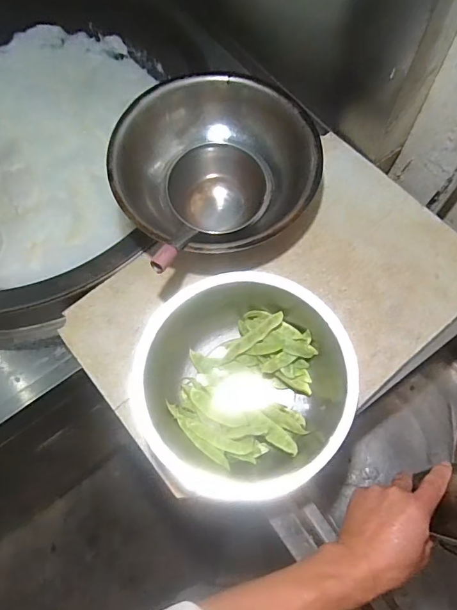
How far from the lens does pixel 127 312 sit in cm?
68.2

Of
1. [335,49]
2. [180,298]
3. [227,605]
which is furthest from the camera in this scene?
[335,49]

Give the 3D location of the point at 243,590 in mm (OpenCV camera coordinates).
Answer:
(13, 246, 371)

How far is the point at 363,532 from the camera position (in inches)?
16.86

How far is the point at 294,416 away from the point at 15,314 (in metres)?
0.47

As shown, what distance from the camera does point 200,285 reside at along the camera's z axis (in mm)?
599

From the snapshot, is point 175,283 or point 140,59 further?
point 140,59

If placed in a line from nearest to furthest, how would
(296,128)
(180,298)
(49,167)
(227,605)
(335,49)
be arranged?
(227,605) < (180,298) < (296,128) < (335,49) < (49,167)

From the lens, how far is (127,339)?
2.189 ft

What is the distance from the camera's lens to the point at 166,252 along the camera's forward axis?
1.904 feet

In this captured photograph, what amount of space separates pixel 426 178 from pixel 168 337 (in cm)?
56.1

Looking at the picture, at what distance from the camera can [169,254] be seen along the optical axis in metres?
0.58

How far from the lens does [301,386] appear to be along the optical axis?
0.62m

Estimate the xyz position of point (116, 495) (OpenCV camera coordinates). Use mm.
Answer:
(-317, 541, 1222)

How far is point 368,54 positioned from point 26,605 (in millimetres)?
1538

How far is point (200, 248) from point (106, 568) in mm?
1022

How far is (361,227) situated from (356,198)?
5.8 centimetres

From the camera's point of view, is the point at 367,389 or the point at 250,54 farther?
the point at 250,54

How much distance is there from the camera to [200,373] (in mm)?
637

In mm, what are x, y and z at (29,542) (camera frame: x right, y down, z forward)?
(-568, 677, 1228)

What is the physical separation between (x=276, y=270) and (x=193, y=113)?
28.3 cm

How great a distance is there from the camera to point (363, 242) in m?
0.71
